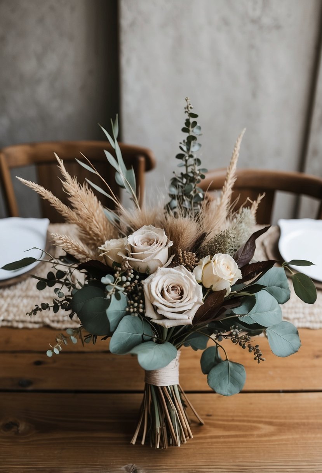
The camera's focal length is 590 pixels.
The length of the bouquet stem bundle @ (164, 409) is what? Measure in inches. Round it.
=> I'd say 6 in.
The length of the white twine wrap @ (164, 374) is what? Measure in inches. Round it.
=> I'd say 2 in.
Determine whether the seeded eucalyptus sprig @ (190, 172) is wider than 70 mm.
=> no
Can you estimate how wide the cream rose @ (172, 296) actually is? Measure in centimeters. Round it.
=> Best guess: 8 cm.
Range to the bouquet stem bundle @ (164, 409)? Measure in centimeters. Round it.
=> The depth is 89 cm.
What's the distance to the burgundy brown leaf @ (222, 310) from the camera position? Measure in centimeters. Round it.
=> Approximately 82 cm.
